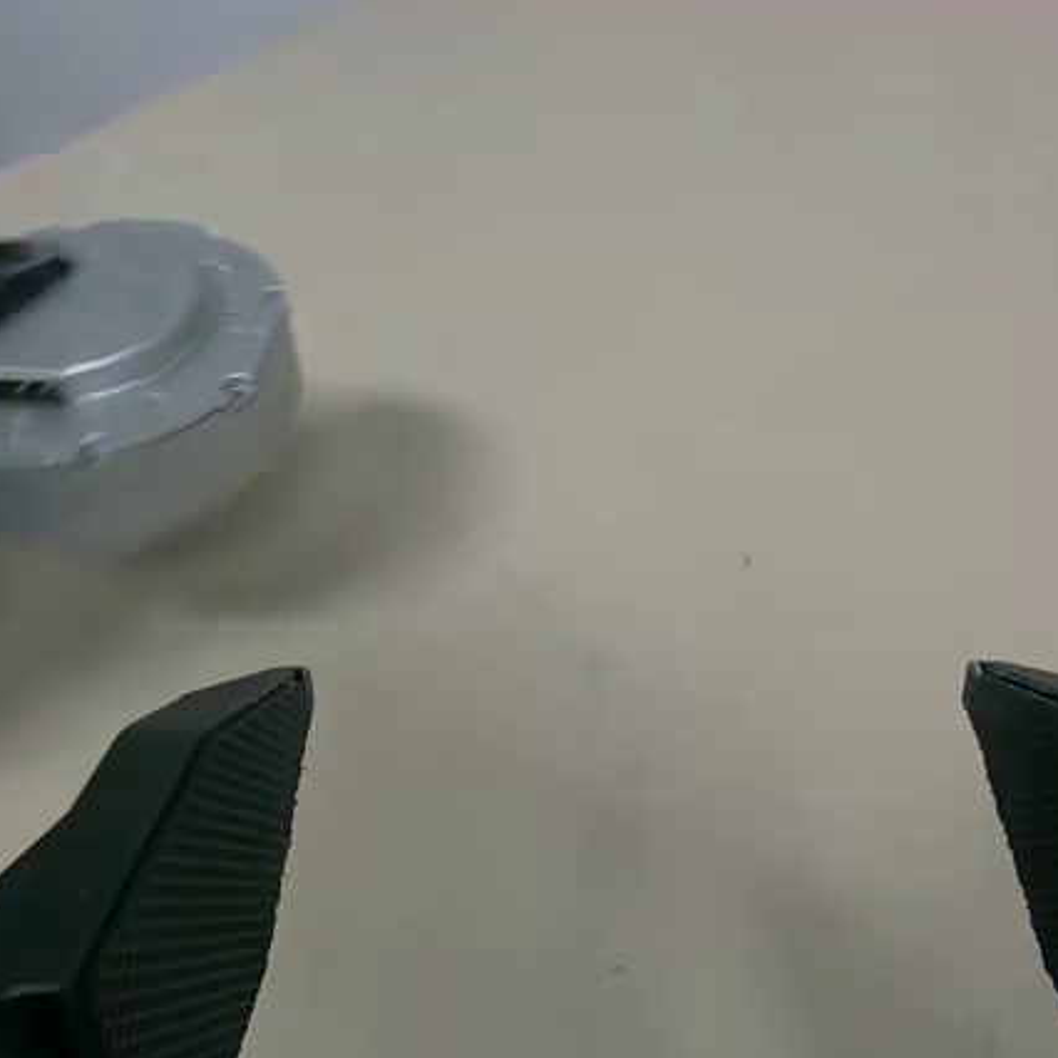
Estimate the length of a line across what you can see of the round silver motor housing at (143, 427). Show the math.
Real size ~ 5.3 cm
Opposite edges: (31, 306), (215, 505)
Size in pixels = sqrt((215 - 31)**2 + (505 - 306)**2) = 271 px
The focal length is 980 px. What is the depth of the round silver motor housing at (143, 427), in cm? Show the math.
Depth = focal length * real size / size in pixels = 980 * 5.3 / 271 = 19.2 cm
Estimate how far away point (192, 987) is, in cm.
7.0
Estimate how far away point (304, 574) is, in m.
0.245
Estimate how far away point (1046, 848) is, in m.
0.086
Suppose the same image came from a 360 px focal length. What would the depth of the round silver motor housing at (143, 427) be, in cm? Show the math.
Depth = focal length * real size / size in pixels = 360 * 5.3 / 271 = 7.0 cm
